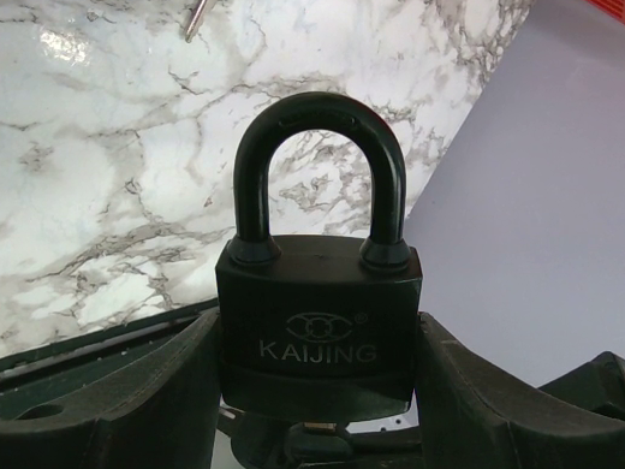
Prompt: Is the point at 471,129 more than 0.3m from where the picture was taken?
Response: Yes

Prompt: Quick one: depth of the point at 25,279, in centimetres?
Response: That's 28.0cm.

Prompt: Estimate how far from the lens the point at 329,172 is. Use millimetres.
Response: Maybe 463mm.

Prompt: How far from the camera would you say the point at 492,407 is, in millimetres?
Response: 71mm or so.

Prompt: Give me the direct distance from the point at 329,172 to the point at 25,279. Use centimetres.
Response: About 27.3cm apart.

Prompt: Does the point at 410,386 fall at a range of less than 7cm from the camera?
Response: No

